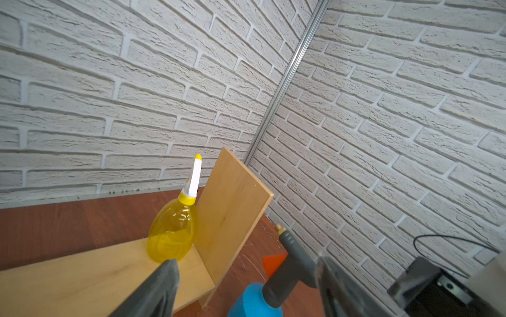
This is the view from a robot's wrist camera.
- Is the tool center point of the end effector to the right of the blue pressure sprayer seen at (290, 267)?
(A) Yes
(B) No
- (B)
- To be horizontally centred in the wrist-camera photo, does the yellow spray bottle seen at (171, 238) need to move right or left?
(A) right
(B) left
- (A)
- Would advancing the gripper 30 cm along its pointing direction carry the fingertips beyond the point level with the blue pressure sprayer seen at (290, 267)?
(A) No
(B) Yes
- (B)
